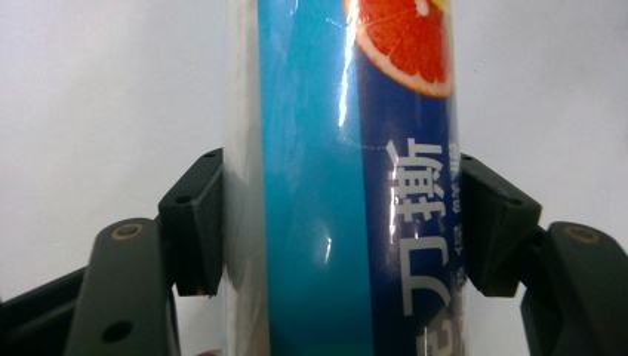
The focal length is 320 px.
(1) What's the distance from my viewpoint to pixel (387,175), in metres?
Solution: Around 0.069 m.
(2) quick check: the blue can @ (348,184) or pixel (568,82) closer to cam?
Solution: Closer: the blue can @ (348,184)
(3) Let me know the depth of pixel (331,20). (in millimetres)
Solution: About 70 mm from the camera.
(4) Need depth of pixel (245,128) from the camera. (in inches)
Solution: I'd say 3.0 in.
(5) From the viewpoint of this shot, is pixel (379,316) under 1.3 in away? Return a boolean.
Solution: false
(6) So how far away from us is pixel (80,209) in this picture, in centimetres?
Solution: 13.2 cm or so.
